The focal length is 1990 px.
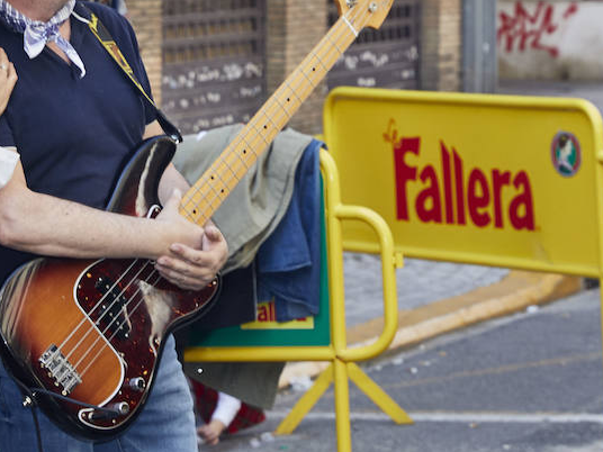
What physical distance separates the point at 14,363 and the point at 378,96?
11.6 ft

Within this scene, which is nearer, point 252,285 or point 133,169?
point 133,169

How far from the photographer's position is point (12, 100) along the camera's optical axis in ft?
13.0

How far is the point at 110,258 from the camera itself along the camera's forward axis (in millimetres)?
4048

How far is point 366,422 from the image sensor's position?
303 inches

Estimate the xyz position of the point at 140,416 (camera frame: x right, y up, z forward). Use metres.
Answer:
(-0.33, -0.39, 4.10)

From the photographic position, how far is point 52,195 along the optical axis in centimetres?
396

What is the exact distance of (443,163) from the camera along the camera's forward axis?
7291mm

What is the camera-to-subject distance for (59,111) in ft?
13.1

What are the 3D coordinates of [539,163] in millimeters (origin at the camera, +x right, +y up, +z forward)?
(848, 222, 7075)

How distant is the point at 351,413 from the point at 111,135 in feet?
13.1

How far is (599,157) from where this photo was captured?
270 inches

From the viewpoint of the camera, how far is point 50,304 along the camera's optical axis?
13.1 feet

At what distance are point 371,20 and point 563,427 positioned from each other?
10.1ft

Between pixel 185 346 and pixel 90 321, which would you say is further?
pixel 185 346

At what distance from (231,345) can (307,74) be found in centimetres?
122

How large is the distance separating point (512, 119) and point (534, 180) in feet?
0.77

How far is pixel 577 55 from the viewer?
19928mm

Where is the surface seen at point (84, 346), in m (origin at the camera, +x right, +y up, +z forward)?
(-0.43, -0.24, 3.99)

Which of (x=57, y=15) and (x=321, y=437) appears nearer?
(x=57, y=15)

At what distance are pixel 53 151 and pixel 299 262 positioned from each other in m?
1.60

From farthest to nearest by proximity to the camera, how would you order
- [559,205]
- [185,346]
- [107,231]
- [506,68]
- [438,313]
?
[506,68]
[438,313]
[559,205]
[185,346]
[107,231]

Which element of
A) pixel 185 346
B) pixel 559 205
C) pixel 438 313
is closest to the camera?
pixel 185 346
